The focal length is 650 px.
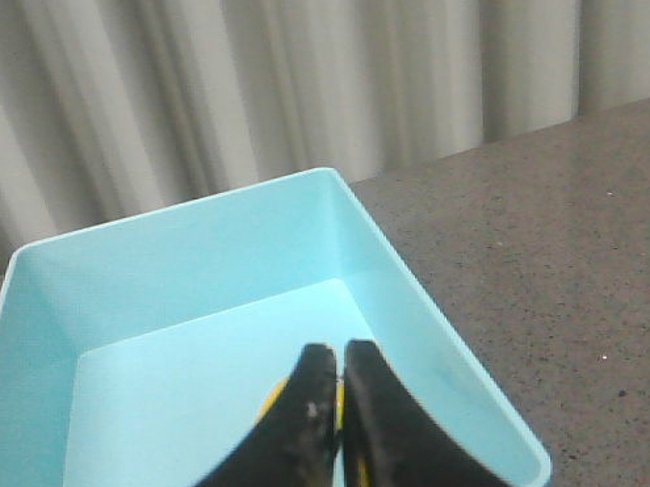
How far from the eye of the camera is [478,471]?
71 millimetres

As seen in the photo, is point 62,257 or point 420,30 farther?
point 420,30

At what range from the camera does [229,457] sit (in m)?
0.075

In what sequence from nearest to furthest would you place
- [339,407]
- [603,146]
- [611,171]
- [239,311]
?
[339,407] < [239,311] < [611,171] < [603,146]

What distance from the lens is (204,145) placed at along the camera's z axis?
68.9 cm

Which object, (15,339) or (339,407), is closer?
(339,407)

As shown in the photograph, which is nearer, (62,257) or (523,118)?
(62,257)

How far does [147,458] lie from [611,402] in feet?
0.946

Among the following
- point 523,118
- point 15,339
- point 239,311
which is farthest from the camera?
point 523,118

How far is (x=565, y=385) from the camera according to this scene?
1.360 feet

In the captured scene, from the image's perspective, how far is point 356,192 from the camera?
0.689 metres

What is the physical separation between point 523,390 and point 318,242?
195 millimetres

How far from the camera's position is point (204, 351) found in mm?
488

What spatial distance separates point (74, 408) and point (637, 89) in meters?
0.695

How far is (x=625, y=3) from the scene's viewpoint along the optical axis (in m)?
0.717

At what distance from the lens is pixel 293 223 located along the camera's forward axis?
1.669 feet

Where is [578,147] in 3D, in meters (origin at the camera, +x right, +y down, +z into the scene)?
(0.275, -0.104, 0.700)

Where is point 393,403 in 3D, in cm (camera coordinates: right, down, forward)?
(0.9, 2.2, 8.8)

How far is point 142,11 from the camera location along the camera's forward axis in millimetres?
618

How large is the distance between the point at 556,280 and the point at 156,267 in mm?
310

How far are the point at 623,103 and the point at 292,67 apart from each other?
403 millimetres

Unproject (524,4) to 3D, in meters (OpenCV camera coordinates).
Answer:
(0.214, -0.256, 0.693)

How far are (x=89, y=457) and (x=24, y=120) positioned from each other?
34.0cm
